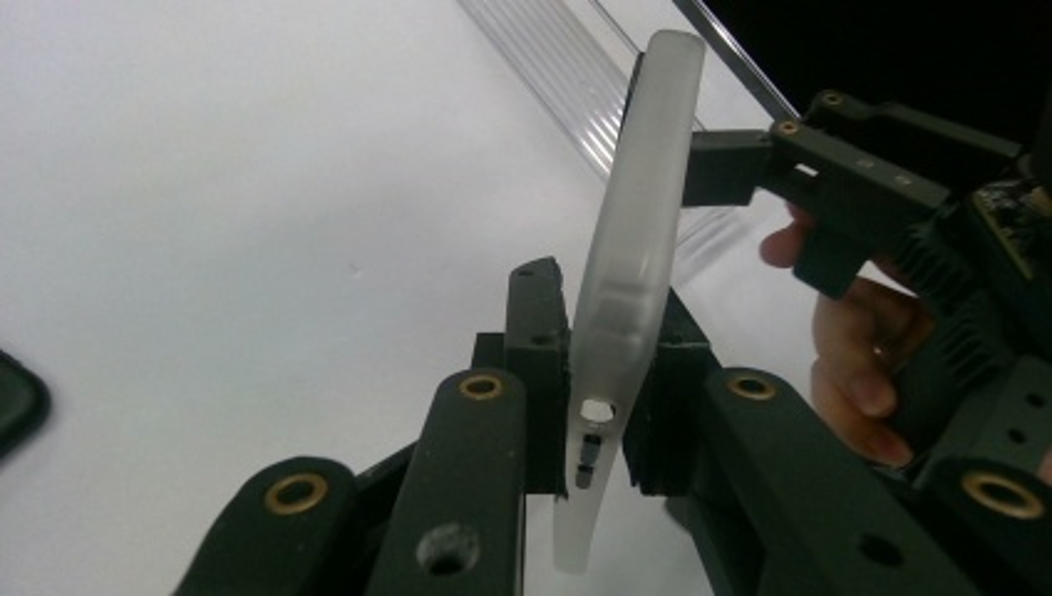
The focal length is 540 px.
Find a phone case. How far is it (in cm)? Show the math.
Location: (633, 249)
Opposite edges: (581, 292), (664, 310)
Size in the image = sqrt((664 - 581)^2 + (310 - 292)^2) = 85 px
Actual size: about 1.2 cm
Distance from the camera = focal length * actual size / size in the image = 540 * 1.2 / 85 = 7.6 cm
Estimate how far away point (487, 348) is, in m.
0.096
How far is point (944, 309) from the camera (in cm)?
14.1
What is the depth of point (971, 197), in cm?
14.0
